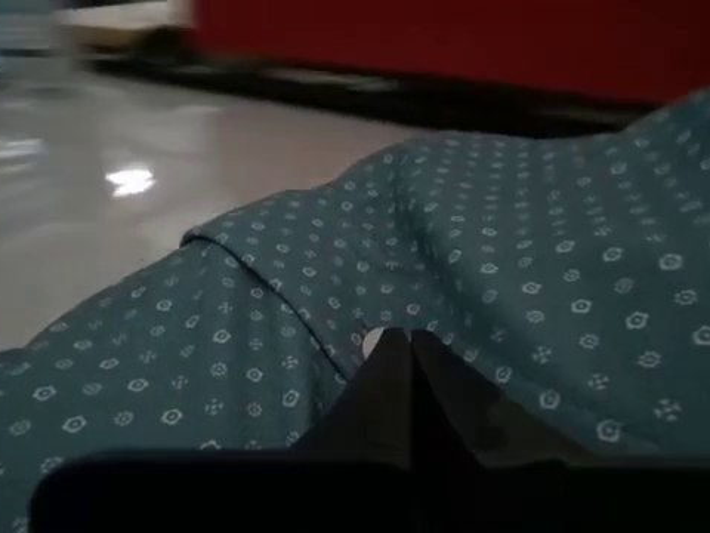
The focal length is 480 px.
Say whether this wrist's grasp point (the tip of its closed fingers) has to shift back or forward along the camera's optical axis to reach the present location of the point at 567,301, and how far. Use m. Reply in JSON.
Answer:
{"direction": "forward", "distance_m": 0.029}

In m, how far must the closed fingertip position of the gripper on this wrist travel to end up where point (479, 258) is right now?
0.061

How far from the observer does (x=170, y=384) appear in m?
0.125

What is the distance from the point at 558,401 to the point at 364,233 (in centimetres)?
9.5

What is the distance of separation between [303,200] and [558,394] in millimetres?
119

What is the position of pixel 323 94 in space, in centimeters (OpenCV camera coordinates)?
(-2.5, -13.6, 37.9)

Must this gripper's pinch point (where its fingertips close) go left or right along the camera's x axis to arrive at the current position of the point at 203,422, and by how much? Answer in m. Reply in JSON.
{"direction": "left", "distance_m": 0.048}

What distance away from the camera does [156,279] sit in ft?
0.516

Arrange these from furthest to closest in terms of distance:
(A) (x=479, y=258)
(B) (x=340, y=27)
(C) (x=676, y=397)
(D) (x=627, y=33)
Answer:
(B) (x=340, y=27) → (D) (x=627, y=33) → (A) (x=479, y=258) → (C) (x=676, y=397)

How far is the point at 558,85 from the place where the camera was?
28.1 centimetres

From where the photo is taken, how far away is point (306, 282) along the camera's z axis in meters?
0.158

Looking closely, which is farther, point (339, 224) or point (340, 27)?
point (340, 27)

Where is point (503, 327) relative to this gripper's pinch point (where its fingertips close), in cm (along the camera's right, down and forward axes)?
(3.1, -0.1, 2.8)

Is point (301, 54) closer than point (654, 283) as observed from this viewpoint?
No

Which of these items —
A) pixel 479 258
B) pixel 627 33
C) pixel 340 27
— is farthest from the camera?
pixel 340 27

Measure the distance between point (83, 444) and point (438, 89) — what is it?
0.291 m

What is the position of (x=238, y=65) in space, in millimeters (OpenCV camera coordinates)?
(-104, -180, 430)

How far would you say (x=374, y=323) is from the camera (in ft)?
0.501

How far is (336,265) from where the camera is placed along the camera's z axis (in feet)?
0.556

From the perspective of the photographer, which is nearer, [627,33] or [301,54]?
[627,33]

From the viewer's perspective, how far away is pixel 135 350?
0.133 metres

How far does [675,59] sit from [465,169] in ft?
0.460

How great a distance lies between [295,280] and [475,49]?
22.5 cm

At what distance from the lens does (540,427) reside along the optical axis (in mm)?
64

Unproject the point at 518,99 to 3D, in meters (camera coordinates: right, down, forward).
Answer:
(0.100, -0.102, 0.292)

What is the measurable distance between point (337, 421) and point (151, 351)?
8.7 centimetres

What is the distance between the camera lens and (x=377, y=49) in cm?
34.4
